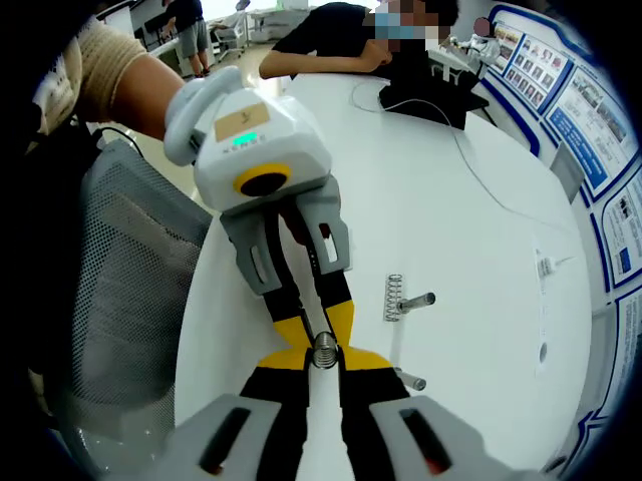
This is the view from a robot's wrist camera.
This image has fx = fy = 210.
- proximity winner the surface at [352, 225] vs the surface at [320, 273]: surface at [320, 273]
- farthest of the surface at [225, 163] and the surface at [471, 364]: surface at [471, 364]
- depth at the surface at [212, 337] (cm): 18.9
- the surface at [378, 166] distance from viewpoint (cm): 29.5
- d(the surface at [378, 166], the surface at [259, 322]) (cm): 26.4
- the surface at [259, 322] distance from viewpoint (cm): 20.1
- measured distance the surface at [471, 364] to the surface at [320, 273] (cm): 24.2
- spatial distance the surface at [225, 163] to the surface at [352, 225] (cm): 19.2
